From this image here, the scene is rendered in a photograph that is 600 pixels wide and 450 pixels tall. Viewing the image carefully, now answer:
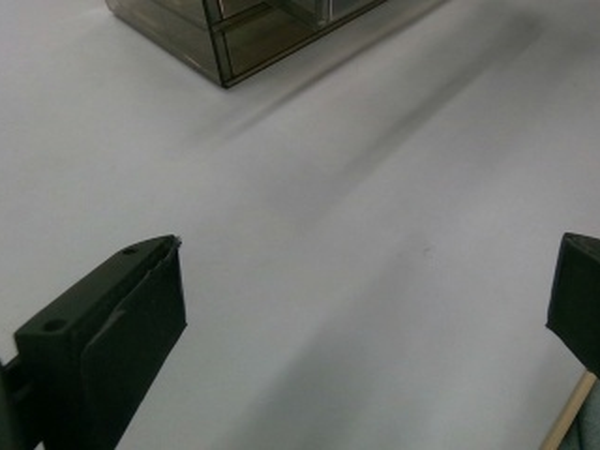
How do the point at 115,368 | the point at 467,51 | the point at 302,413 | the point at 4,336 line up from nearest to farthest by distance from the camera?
1. the point at 115,368
2. the point at 302,413
3. the point at 4,336
4. the point at 467,51

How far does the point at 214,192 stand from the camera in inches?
7.91

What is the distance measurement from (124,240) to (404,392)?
0.135 m

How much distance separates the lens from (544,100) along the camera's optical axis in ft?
0.752

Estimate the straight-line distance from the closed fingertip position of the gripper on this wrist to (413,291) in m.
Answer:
0.064

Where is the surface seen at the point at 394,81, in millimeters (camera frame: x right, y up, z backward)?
(58, 87, -244)

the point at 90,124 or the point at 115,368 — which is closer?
the point at 115,368

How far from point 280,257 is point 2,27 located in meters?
0.273

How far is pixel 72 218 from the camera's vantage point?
19.6 cm

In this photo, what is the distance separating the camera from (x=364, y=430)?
0.452 ft

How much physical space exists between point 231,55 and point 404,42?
0.116m

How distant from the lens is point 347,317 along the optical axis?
0.528ft

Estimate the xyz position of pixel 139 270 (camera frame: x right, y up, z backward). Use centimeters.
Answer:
(-3.0, -0.9, -7.9)

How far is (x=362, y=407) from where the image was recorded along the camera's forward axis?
142 mm

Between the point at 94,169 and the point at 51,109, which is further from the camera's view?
the point at 51,109

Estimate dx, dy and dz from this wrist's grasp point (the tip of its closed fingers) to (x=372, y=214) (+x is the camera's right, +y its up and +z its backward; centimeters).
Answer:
(1.7, 1.2, -7.6)

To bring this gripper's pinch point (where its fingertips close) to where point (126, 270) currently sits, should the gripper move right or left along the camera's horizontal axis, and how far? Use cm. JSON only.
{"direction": "left", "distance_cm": 4.9}

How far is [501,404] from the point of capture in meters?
0.139

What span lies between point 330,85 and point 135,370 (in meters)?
0.208

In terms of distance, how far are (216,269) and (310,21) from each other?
0.350 feet

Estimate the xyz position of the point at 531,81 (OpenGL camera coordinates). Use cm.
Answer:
(14.2, 8.8, -23.9)

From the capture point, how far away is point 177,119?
23.2 cm

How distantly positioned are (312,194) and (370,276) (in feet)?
0.167

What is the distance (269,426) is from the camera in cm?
14.1

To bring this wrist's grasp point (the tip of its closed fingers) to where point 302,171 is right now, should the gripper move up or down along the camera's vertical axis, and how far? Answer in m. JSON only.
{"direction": "up", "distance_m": 0.034}

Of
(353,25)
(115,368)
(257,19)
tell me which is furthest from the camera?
(353,25)

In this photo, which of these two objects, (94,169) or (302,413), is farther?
(94,169)
